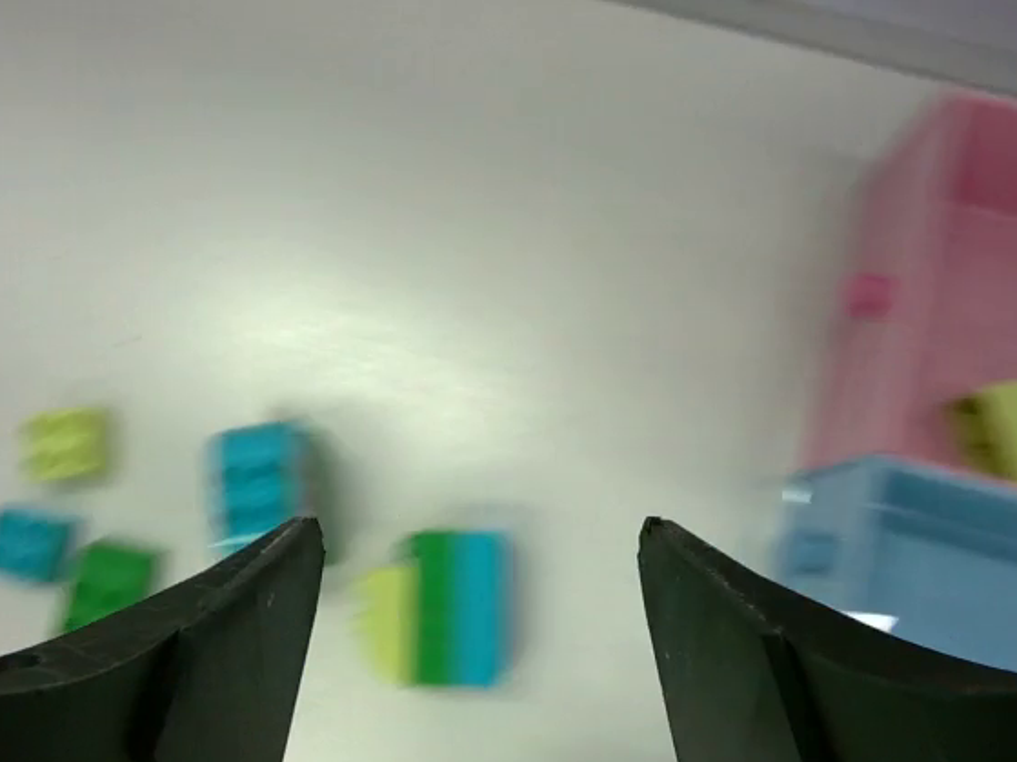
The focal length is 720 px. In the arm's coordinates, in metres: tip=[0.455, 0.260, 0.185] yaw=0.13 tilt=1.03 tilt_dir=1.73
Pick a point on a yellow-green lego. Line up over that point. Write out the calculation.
Yellow-green lego: pixel (66, 441)
Spot straight below the gripper: (504, 547)
Offset right in the image ≈ -0.199 m
Offset up in the image ≈ 0.049 m
Image right, in the arm's axes = (cos(yaw), sin(yaw)) = (cos(0.13), sin(0.13)) = (0.992, 0.130)
Image up, in the arm's axes = (-sin(yaw), cos(yaw)) = (-0.130, 0.992)
Move = offset right · image right + offset up · image up = -0.199 · (0.992, 0.130) + 0.049 · (-0.130, 0.992) = (-0.204, 0.023) m
Target = tip + move = (0.455, 0.260) + (-0.204, 0.023) = (0.251, 0.283) m
Distance to move = √((-0.204)² + 0.023²) = 0.205 m
Lined up before moving (within 0.02 m)? 0.205 ≥ 0.02, so no
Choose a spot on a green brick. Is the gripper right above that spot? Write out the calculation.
Green brick: pixel (433, 546)
Spot straight below the gripper: (504, 547)
Offset right in the image ≈ -0.029 m
Offset up in the image ≈ 0.001 m
Image right, in the arm's axes = (cos(yaw), sin(yaw)) = (cos(0.13), sin(0.13)) = (0.992, 0.130)
Image up, in the arm's axes = (-sin(yaw), cos(yaw)) = (-0.130, 0.992)
Move = offset right · image right + offset up · image up = -0.029 · (0.992, 0.130) + 0.001 · (-0.130, 0.992) = (-0.029, -0.003) m
Target = tip + move = (0.455, 0.260) + (-0.029, -0.003) = (0.426, 0.257) m
Distance to move = √((-0.029)² + (-0.003)²) = 0.029 m
Lined up (within 0.02 m)? 0.029 ≥ 0.02, so no
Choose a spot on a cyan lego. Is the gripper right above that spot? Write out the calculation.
Cyan lego: pixel (30, 541)
Spot straight below the gripper: (504, 547)
Offset right in the image ≈ -0.213 m
Offset up in the image ≈ 0.004 m
Image right, in the arm's axes = (cos(yaw), sin(yaw)) = (cos(0.13), sin(0.13)) = (0.992, 0.130)
Image up, in the arm's axes = (-sin(yaw), cos(yaw)) = (-0.130, 0.992)
Move = offset right · image right + offset up · image up = -0.213 · (0.992, 0.130) + 0.004 · (-0.130, 0.992) = (-0.212, -0.024) m
Target = tip + move = (0.455, 0.260) + (-0.212, -0.024) = (0.243, 0.236) m
Distance to move = √((-0.212)² + (-0.024)²) = 0.213 m
Lined up (within 0.02 m)? 0.213 ≥ 0.02, so no
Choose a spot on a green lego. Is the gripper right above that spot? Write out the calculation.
Green lego: pixel (113, 571)
Spot straight below the gripper: (504, 547)
Offset right in the image ≈ -0.175 m
Offset up in the image ≈ -0.009 m
Image right, in the arm's axes = (cos(yaw), sin(yaw)) = (cos(0.13), sin(0.13)) = (0.992, 0.130)
Image up, in the arm's axes = (-sin(yaw), cos(yaw)) = (-0.130, 0.992)
Move = offset right · image right + offset up · image up = -0.175 · (0.992, 0.130) + (-0.009) · (-0.130, 0.992) = (-0.172, -0.032) m
Target = tip + move = (0.455, 0.260) + (-0.172, -0.032) = (0.283, 0.228) m
Distance to move = √((-0.172)² + (-0.032)²) = 0.175 m
Lined up (within 0.02 m)? 0.175 ≥ 0.02, so no
